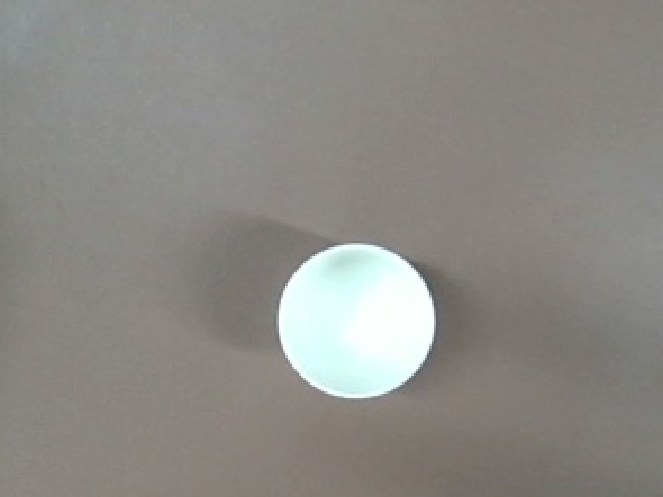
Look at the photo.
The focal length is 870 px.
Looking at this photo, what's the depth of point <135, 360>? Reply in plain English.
Looking through the camera, point <135, 360> is about 0.514 meters away.
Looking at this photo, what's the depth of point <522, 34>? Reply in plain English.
Looking through the camera, point <522, 34> is about 0.500 meters away.
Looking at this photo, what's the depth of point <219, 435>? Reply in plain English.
Looking through the camera, point <219, 435> is about 0.518 meters away.
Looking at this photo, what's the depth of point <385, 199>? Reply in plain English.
Looking through the camera, point <385, 199> is about 0.507 meters away.
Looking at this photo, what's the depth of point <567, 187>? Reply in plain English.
Looking through the camera, point <567, 187> is about 0.508 meters away.
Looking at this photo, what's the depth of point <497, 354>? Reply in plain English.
Looking through the camera, point <497, 354> is about 0.515 meters away.
